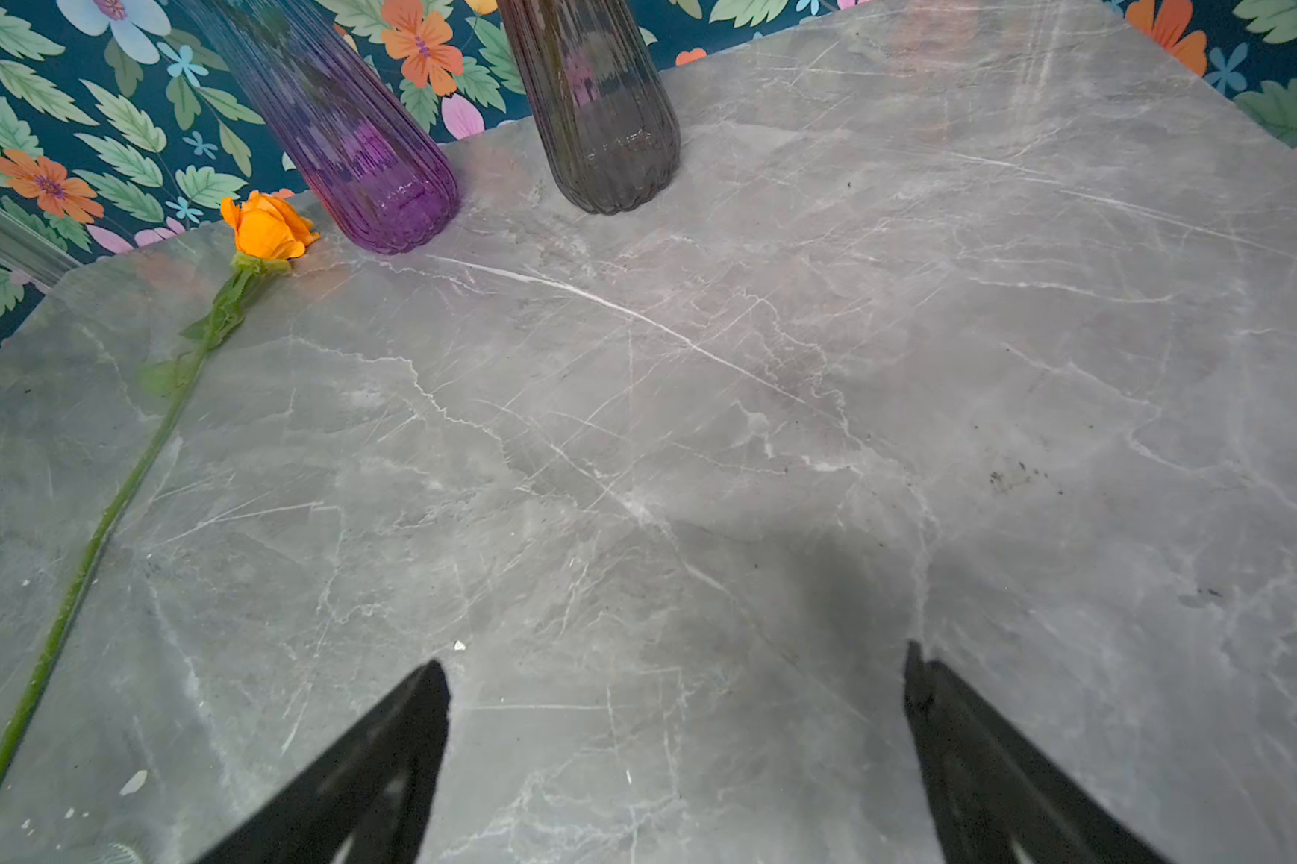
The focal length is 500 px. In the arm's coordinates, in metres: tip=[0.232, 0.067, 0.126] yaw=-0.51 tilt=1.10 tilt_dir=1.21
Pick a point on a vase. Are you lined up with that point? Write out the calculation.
Vase: pixel (377, 171)
Spot straight below the gripper: (763, 733)
Error right in the picture ≈ -0.250 m
Error up in the picture ≈ 0.347 m
Picture right, in the arm's axes = (cos(yaw), sin(yaw)) = (cos(-0.51), sin(-0.51)) = (0.873, -0.488)
Picture up, in the arm's axes = (-sin(yaw), cos(yaw)) = (0.488, 0.873)
Move = error right × picture right + error up × picture up = -0.250 × (0.873, -0.488) + 0.347 × (0.488, 0.873) = (-0.049, 0.425) m
Target = tip + move = (0.232, 0.067) + (-0.049, 0.425) = (0.183, 0.492) m
Distance to move = √((-0.049)² + 0.425²) = 0.428 m
Lined up (within 0.02 m)? 0.428 ≥ 0.02, so no
